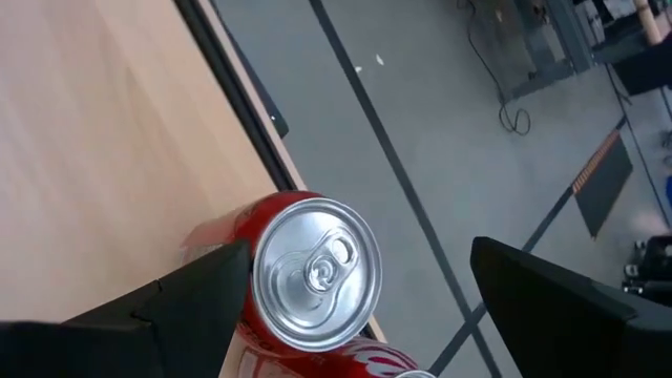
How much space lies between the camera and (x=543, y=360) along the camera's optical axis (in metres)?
0.076

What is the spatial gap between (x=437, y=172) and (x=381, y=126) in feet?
1.392

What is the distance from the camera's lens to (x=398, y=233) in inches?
64.01

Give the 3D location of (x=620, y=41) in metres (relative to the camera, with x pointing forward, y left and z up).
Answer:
(1.785, -1.521, 0.788)

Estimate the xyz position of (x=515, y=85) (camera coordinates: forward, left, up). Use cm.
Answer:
(245.4, -132.3, 76.0)

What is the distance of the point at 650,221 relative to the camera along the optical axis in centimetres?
346.4

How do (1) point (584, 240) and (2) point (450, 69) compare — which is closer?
(2) point (450, 69)

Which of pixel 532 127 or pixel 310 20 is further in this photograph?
pixel 532 127

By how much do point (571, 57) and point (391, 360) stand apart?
95.72 inches

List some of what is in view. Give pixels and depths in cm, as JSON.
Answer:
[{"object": "red can", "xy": [311, 275], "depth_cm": 12.2}]

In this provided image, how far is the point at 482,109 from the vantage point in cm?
218.6

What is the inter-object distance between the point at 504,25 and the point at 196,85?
2.920 m

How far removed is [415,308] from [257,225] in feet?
5.349

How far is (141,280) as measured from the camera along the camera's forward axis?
0.199 m

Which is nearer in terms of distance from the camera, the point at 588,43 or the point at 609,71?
the point at 588,43

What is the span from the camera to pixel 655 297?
2758 millimetres

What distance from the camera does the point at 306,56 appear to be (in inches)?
59.64

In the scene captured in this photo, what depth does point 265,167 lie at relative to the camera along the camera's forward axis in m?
0.253
